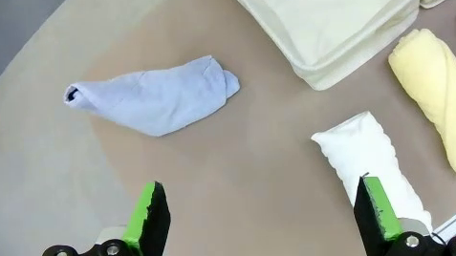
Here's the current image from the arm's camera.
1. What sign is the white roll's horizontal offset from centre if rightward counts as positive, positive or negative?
Positive
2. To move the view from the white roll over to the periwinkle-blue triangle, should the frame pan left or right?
Left
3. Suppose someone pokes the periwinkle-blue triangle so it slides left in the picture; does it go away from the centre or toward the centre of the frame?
Away from the centre
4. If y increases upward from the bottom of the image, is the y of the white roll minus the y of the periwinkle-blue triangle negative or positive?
Negative
